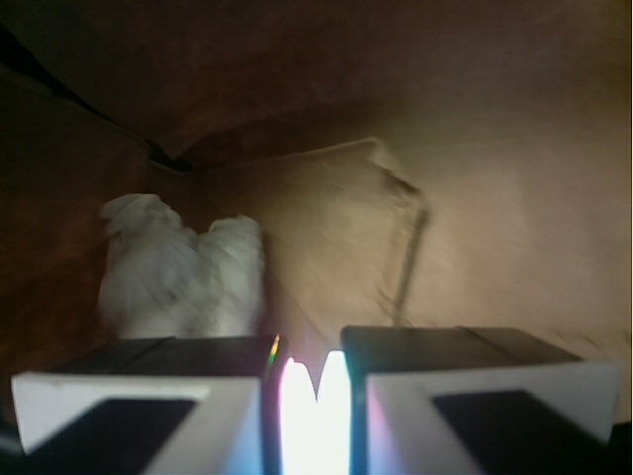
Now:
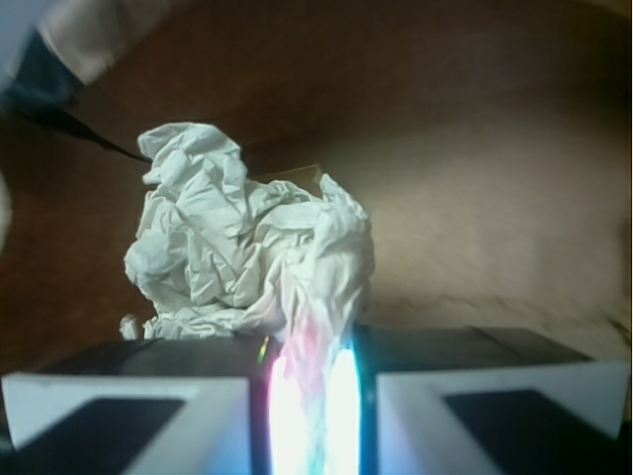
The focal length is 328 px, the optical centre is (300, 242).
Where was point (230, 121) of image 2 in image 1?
[244, 75]
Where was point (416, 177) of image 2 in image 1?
[501, 167]
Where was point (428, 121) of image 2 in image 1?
[515, 94]
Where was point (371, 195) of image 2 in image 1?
[436, 189]
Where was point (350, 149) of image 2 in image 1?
[405, 129]
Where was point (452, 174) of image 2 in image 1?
[551, 164]
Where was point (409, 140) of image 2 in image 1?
[489, 118]
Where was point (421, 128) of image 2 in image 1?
[505, 103]
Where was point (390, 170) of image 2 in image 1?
[462, 157]
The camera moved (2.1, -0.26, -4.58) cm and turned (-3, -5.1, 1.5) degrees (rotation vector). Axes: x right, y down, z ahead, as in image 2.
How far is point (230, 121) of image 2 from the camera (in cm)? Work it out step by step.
Match in image 1: (244, 75)
Lens distortion: small
With the camera's turn undone = (244, 75) rotated by (3, 5.1, -1.5) degrees = (268, 56)
Disparity in y = 56 - 121 = -65 px
Pixels from centre = 56 - 242 = -186 px
Depth = (focal length * move down - pixels from centre * move ahead) / disparity = (328 * (-0.26) - (-186) * (-4.58)) / (-65) = (-85.28 - 851.88) / (-65) = -937.16 / (-65) = 14.4 cm
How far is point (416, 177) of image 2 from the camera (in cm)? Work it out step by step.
Match in image 1: (501, 167)
Lens distortion: too large to triangulate
Estimated depth ~ 13.7 cm
